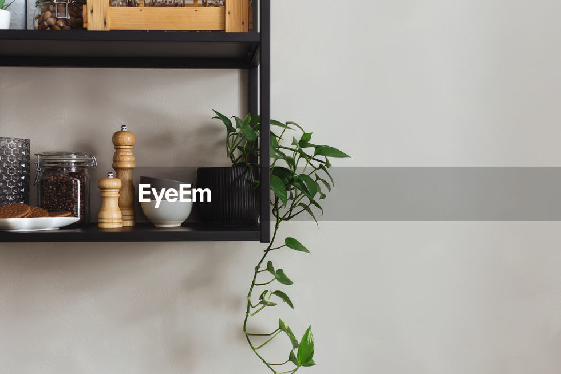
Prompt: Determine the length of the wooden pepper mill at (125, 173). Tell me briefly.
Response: I'd say 21 cm.

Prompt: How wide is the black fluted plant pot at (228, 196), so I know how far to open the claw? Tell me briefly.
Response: Looks like 13 cm.

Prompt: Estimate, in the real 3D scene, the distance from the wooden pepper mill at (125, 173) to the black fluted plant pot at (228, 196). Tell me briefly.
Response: It's about 23 cm.

